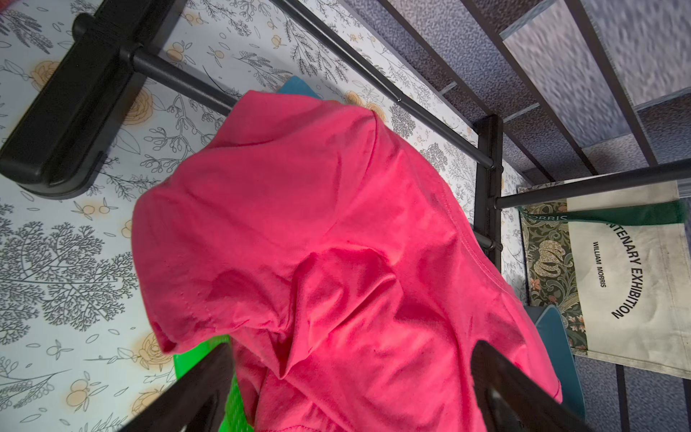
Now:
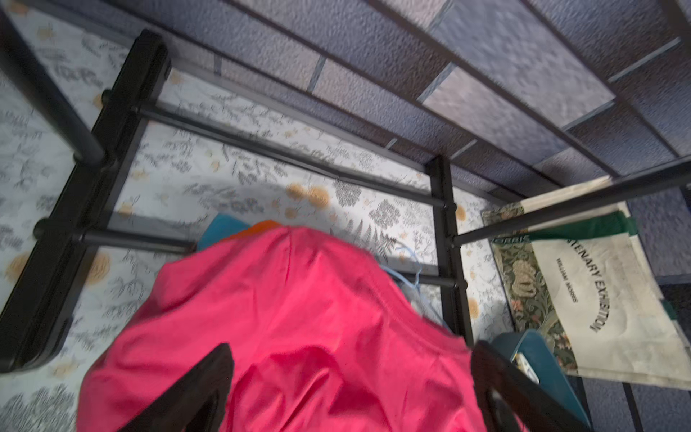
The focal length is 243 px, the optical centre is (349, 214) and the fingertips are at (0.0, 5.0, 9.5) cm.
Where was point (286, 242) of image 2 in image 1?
[371, 124]
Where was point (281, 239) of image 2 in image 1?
[366, 120]
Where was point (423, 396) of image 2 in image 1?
[486, 325]
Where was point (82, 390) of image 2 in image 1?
[140, 208]
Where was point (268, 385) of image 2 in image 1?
[329, 277]
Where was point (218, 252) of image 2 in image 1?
[304, 104]
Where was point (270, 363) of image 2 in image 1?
[331, 256]
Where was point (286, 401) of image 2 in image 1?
[349, 296]
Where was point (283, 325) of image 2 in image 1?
[356, 215]
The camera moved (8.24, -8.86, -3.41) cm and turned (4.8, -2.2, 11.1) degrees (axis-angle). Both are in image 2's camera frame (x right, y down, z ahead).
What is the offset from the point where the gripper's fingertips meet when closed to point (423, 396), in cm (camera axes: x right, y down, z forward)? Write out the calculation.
Match in image 1: (486, 325)
Lens distortion: small
Without the rotation = (486, 325) rotated by (-4.8, 2.2, -11.1) degrees = (527, 322)
Disparity in x = 527 − 423 = 104 px
Pixels from centre = 527 − 349 = 178 px
Depth = (focal length × move right − pixels from centre × move ahead) ÷ disparity = (243 × 8.24 − 178 × (-3.41)) ÷ 104 = (2002.32 − (-606.98)) ÷ 104 = 2609.3 ÷ 104 = 25.1 cm
Right of the camera ≈ 7.6 cm
Down from the camera ≈ 17.7 cm
Offset = (right, down, depth) − fingertips = (7.6, 17.7, 25.1) − (0.0, 5.0, 9.5) = (7.6, 12.7, 15.6) cm
Would the fingertips close on that exact spot? no
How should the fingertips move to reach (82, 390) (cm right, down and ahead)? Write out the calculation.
Match in image 1: (140, 208)
Lens distortion: small, but non-square pixels can throw off triangulation
Estimated depth ≈ 17.6 cm
Right of the camera ≈ -19.4 cm
Down from the camera ≈ 11.9 cm
Offset = (right, down, depth) − fingertips = (-19.4, 11.9, 17.6) − (0.0, 5.0, 9.5) = (-19.4, 6.9, 8.1) cm
Would the fingertips close on that exact spot? no
